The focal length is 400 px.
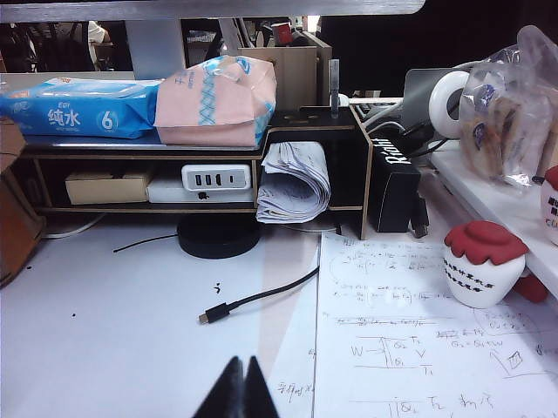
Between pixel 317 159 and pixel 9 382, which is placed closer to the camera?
pixel 9 382

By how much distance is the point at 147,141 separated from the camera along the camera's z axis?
0.444 m

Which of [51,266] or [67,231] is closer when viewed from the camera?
[51,266]

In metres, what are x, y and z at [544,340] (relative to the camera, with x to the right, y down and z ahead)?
(0.217, 0.111, 0.331)

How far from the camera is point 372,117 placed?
0.698m

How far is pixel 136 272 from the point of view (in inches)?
16.74

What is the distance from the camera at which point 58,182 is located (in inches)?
19.17

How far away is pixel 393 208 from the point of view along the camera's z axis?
0.480 m

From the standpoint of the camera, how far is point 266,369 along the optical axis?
1.005 feet

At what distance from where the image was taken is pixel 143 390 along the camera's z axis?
290 millimetres

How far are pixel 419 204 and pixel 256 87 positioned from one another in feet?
0.792

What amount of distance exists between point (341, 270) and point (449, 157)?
272 mm

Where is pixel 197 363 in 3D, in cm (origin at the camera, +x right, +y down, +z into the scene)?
(-6.8, 12.3, 31.3)

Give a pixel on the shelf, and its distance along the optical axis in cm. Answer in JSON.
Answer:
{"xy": [192, 148], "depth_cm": 43.5}

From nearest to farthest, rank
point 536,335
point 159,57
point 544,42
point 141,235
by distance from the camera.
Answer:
point 536,335, point 544,42, point 141,235, point 159,57

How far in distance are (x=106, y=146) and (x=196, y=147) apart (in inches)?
3.94

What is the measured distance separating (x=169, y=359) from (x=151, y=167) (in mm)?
257

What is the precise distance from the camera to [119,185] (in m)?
0.469
